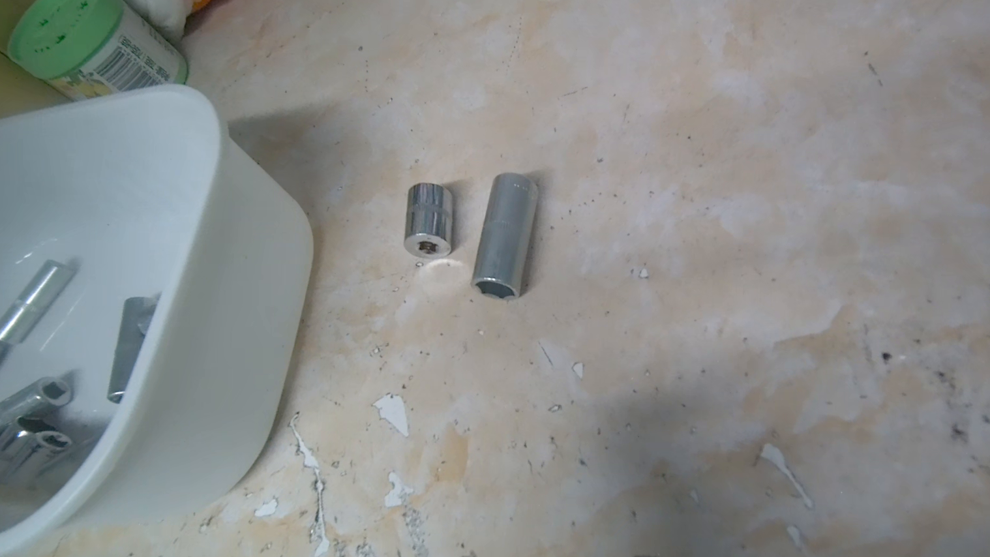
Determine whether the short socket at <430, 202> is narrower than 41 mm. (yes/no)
yes
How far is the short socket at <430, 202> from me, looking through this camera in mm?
187
